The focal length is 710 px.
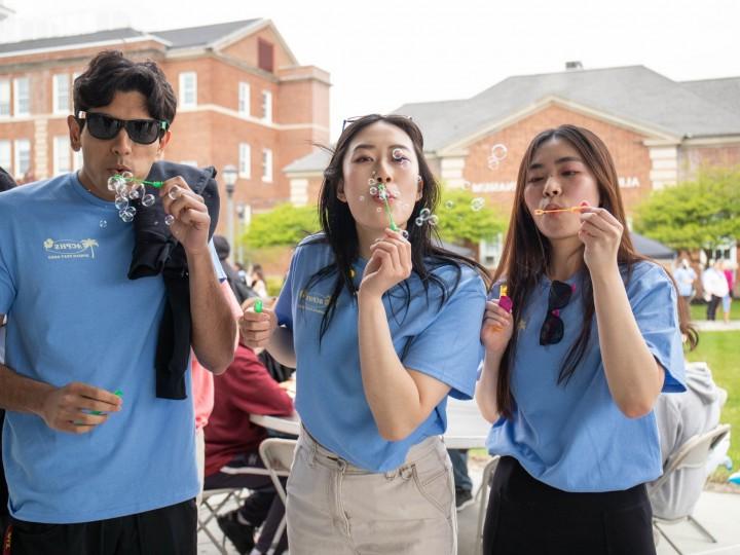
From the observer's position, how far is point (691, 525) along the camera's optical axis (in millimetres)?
2990

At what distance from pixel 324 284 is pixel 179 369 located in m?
0.28

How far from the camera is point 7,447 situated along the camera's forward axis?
119cm

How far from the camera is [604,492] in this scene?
113 cm

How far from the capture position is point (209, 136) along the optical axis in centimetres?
1112

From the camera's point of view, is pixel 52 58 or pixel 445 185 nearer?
pixel 445 185

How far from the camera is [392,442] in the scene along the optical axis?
1.09 meters

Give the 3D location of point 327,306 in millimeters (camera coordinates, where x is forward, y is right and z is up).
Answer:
(1168, -71, -49)

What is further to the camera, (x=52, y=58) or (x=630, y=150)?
(x=52, y=58)

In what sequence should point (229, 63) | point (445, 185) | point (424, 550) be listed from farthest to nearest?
point (229, 63), point (445, 185), point (424, 550)

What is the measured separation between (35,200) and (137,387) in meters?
0.35

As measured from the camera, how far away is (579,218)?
117 centimetres

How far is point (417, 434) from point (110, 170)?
681 millimetres

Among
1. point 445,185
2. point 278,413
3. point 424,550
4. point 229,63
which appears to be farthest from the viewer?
point 229,63

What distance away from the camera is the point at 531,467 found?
1.17m

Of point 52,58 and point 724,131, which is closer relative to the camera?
point 724,131

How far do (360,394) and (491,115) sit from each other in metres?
4.11

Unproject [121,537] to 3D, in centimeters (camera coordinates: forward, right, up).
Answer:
(115, -40, -42)

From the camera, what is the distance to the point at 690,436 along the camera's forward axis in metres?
2.17

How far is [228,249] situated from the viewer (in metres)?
3.63

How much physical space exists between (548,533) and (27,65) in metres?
6.47

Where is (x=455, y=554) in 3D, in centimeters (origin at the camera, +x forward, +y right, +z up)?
(118, 14, -46)

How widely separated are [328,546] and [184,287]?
0.49 metres
